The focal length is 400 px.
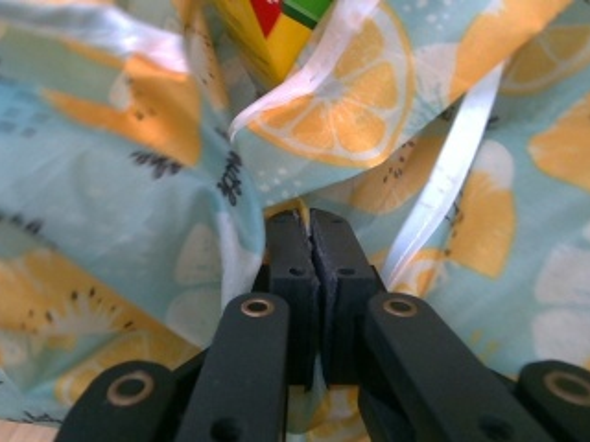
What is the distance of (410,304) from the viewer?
0.235 feet

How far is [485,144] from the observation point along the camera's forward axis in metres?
0.105

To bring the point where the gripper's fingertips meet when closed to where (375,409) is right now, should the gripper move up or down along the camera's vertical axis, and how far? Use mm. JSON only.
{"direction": "down", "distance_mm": 25}

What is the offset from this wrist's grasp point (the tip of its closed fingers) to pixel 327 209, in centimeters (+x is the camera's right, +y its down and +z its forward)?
(0.8, -1.1, -1.0)

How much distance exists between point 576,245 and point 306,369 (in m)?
0.071

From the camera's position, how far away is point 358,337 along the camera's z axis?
0.251 feet

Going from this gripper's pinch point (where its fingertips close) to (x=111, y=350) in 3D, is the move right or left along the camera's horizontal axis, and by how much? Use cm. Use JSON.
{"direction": "left", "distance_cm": 4.2}

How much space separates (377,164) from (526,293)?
0.153 ft

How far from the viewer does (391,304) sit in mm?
72

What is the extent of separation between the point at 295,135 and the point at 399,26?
0.044 m

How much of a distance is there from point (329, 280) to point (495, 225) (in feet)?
0.159

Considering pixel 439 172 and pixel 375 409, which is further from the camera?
pixel 439 172

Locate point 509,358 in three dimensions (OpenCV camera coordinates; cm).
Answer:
(4.9, 3.2, 9.6)

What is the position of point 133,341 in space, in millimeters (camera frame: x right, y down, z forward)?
(-37, 28, 89)

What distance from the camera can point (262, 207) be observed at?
3.71 inches

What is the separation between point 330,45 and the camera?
0.110 metres

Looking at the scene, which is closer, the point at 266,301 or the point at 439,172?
the point at 266,301

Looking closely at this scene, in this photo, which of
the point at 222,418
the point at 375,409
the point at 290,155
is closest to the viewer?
the point at 222,418

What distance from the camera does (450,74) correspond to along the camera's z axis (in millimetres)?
110

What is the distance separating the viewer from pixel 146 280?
82 millimetres

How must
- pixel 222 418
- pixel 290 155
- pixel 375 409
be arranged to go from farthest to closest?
1. pixel 290 155
2. pixel 375 409
3. pixel 222 418

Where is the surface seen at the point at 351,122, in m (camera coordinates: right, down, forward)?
(0.013, -0.023, 0.095)

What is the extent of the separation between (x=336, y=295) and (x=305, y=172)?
0.102 feet

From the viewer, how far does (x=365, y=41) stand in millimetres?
109

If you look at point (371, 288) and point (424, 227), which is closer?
point (371, 288)

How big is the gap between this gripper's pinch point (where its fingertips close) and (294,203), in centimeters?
1.8
